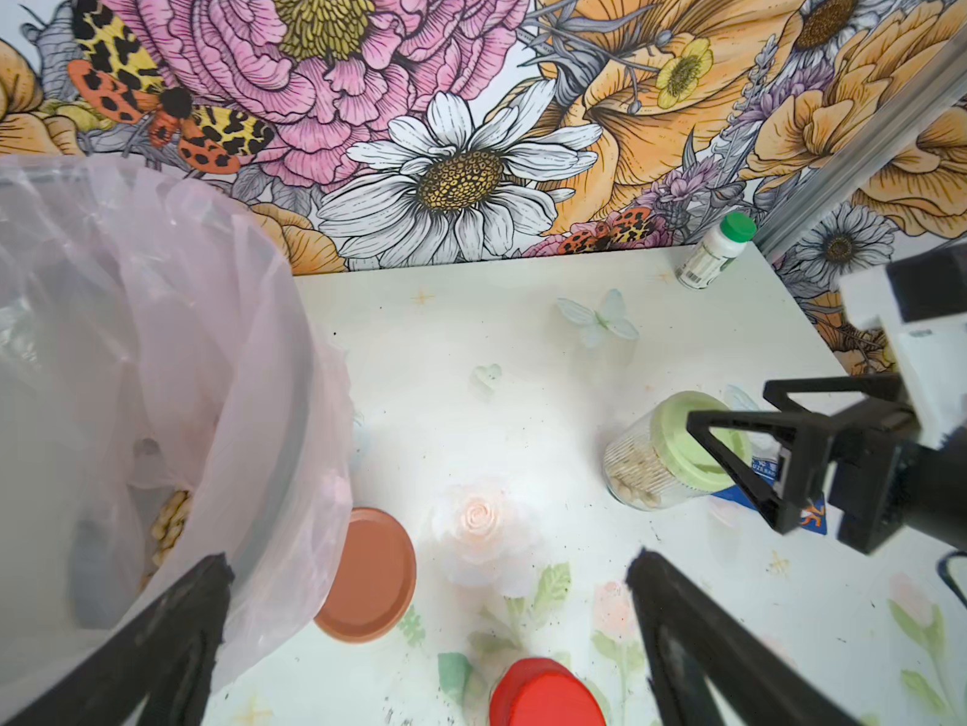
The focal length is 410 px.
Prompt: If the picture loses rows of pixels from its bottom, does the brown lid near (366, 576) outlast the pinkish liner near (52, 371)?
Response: No.

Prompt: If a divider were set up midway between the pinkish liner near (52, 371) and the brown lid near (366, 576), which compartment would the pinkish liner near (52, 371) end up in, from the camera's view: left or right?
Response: Left.

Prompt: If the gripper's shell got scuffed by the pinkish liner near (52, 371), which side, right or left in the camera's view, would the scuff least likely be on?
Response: Right.

